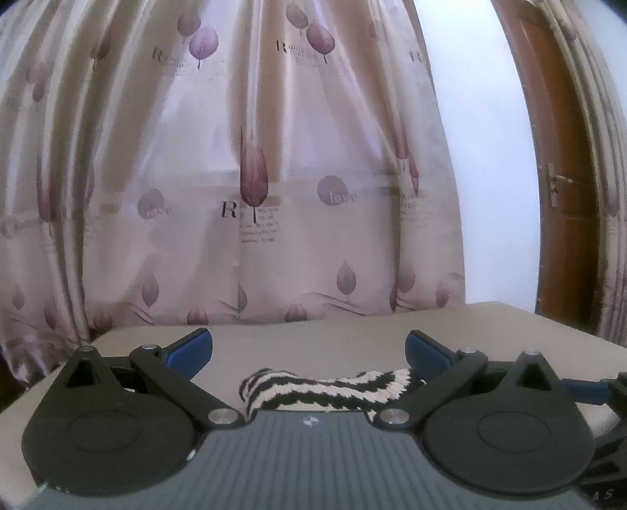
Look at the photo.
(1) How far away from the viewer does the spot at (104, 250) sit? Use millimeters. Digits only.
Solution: 579
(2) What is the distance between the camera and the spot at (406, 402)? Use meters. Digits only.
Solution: 0.065
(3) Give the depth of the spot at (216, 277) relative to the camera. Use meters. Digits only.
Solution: 0.677
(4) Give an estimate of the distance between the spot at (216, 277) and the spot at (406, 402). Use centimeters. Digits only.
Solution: 66.3
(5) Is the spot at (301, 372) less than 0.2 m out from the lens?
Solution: No
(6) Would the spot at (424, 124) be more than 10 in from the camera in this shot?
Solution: Yes
